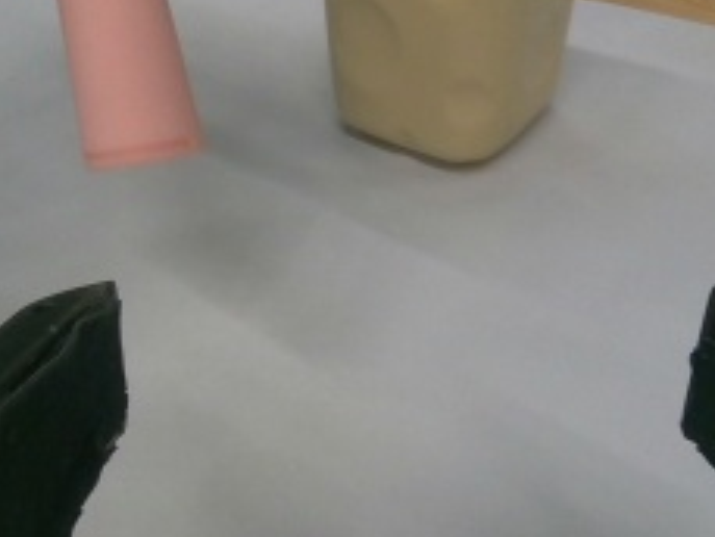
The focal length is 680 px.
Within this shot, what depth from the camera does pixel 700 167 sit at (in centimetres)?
27.9

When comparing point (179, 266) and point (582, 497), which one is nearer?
point (582, 497)

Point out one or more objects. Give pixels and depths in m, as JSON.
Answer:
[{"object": "cup", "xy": [457, 17], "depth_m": 0.235}]

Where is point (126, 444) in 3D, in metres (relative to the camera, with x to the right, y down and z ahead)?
(-0.069, 0.052, 0.198)

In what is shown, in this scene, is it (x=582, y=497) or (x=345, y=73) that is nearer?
(x=582, y=497)

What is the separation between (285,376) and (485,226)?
0.323 feet

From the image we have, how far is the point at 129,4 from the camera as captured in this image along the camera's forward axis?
15.2cm

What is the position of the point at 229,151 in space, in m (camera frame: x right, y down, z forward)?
(-0.058, -0.053, 0.306)

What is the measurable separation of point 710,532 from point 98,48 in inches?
7.40

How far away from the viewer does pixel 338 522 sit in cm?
17.7

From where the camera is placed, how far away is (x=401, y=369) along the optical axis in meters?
0.213

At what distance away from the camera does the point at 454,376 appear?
21.0cm

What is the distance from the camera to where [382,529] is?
176 mm

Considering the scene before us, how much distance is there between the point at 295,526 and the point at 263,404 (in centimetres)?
4.1

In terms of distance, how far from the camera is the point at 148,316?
0.771 feet

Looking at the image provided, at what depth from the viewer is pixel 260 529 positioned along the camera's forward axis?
177 mm

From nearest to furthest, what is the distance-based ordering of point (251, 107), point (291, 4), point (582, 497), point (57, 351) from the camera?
point (57, 351)
point (582, 497)
point (251, 107)
point (291, 4)

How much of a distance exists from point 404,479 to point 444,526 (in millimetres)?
17
